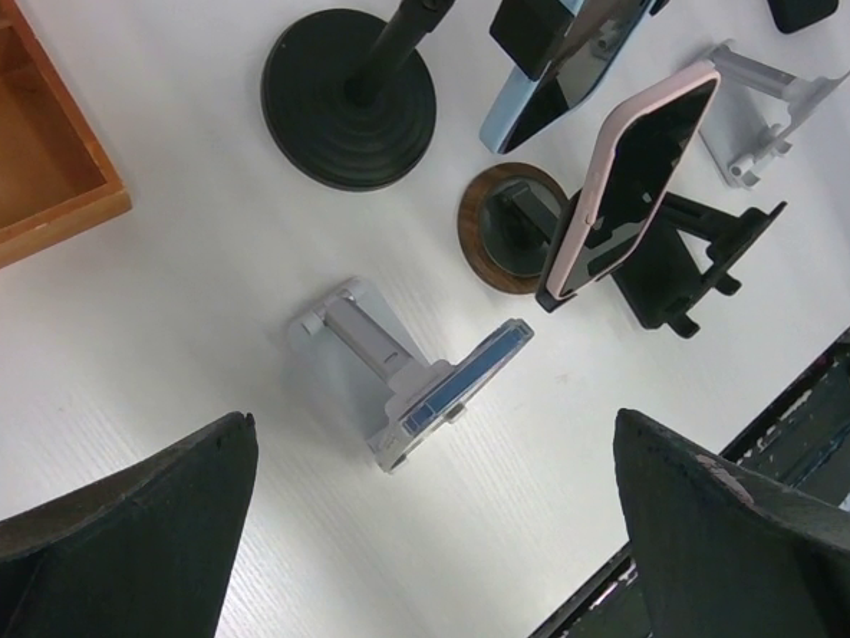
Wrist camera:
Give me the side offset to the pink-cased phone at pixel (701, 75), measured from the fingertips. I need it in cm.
Maybe 12.7cm to the right.

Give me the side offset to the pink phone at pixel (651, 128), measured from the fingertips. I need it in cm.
Maybe 10.5cm to the right.

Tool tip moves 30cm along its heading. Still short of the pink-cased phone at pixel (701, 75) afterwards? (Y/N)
N

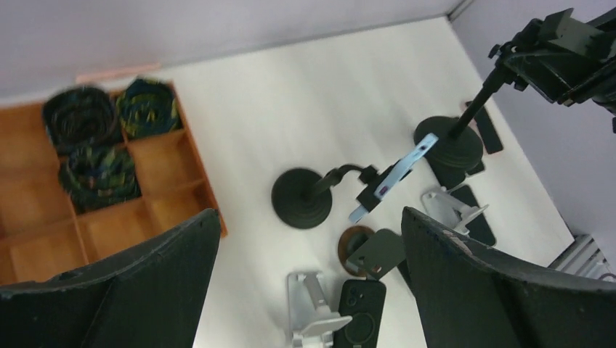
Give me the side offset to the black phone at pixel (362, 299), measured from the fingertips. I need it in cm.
Maybe 8.2cm to the right.

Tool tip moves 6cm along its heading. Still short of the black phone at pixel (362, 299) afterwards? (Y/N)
Y

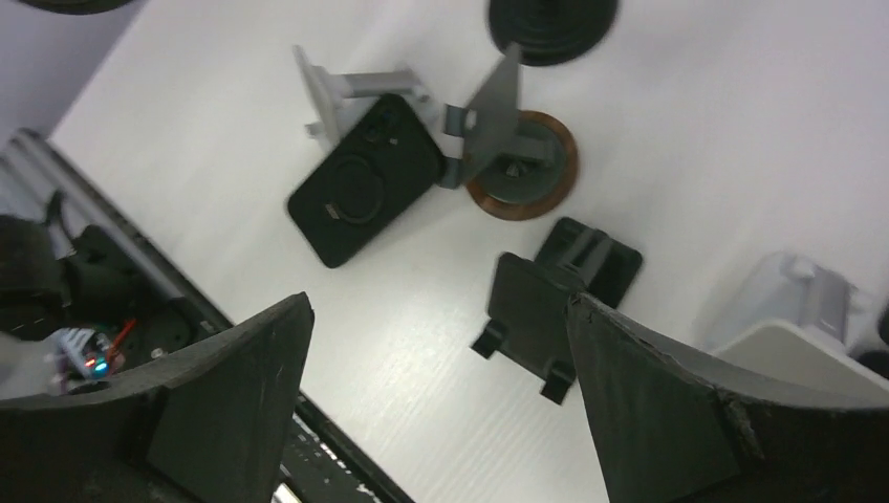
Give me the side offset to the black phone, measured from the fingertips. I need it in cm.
Maybe 4.5cm to the left.

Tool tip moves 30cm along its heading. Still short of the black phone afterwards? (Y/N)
N

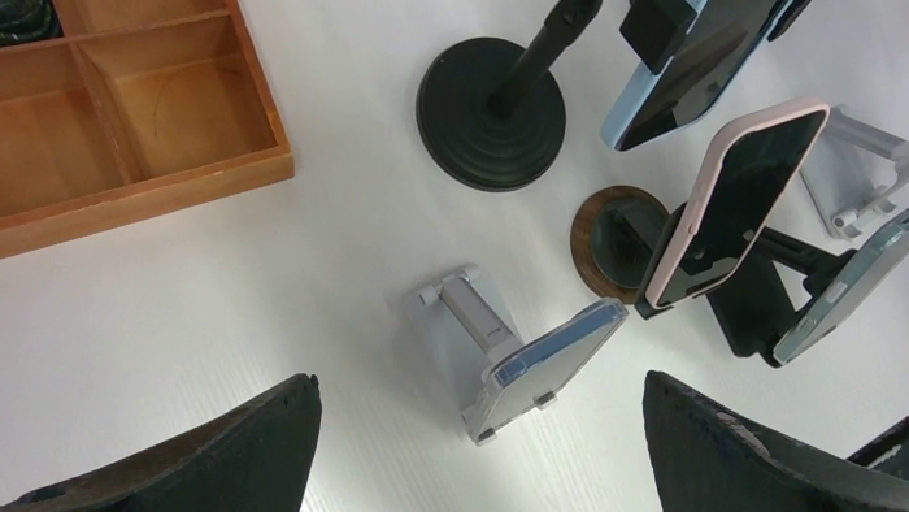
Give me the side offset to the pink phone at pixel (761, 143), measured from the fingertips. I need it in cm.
Maybe 14.6cm to the right.

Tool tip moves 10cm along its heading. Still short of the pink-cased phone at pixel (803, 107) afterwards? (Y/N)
Y

